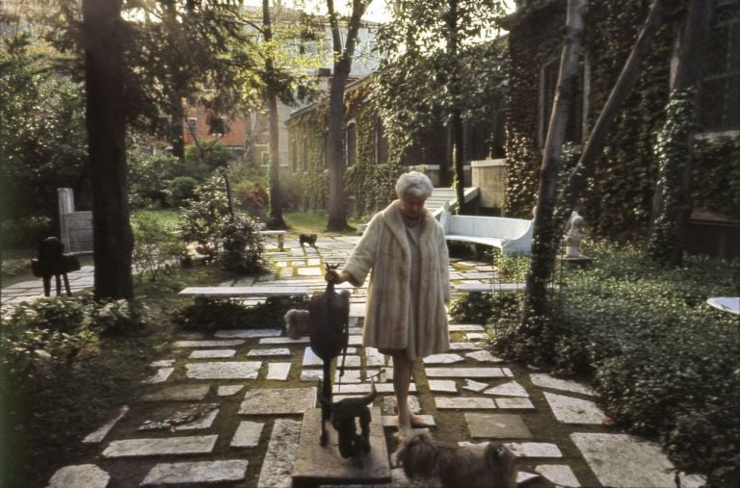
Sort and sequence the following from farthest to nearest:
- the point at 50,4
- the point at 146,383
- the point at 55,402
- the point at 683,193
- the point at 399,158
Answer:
the point at 399,158
the point at 683,193
the point at 50,4
the point at 146,383
the point at 55,402

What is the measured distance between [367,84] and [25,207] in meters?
13.5

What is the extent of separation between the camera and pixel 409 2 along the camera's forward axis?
29.1 ft

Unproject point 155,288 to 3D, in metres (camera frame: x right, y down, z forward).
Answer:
(-3.56, 0.74, 9.23)

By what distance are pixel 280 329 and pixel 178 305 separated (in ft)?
6.40

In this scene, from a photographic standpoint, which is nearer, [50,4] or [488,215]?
[50,4]

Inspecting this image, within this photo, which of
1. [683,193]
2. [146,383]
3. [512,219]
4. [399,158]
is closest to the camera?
[146,383]

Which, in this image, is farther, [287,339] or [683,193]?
[683,193]

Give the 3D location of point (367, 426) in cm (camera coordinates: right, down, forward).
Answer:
(-2, 114, 346)

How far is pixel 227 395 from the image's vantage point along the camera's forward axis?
4.97 m

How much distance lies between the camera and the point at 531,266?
600 cm

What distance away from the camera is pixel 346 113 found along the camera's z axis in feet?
84.8

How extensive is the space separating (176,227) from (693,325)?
433 inches

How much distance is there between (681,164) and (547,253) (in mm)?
4336

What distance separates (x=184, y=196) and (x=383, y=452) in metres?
25.2

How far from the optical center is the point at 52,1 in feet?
22.0

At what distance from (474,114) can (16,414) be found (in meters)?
13.0

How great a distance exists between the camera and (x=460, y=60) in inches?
578

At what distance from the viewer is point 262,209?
22.8 metres

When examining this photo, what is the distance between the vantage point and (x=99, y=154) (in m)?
6.67

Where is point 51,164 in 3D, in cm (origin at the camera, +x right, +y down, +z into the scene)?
(-803, -202, 1401)

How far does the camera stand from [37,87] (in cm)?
1054

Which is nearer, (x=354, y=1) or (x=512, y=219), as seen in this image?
(x=512, y=219)
